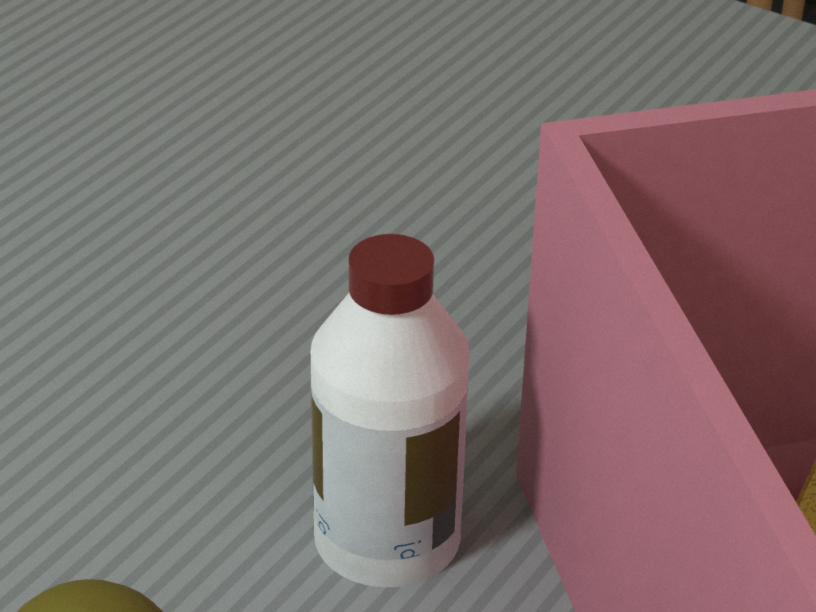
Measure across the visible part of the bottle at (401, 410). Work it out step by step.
Actual size ≈ 5.6 cm
Edges: (311, 410), (466, 410)
Size in pixels = 466 - 311 = 155 px
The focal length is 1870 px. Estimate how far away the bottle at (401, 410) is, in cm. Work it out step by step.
Depth = focal length · actual size / size in pixels = 1870 · 5.6 / 155 = 67.6 cm
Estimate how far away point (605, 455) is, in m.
0.642
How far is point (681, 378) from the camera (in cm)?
55.7
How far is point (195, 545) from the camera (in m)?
0.732
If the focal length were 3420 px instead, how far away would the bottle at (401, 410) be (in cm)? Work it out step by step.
Depth = focal length · actual size / size in pixels = 3420 · 5.6 / 155 = 123.6 cm
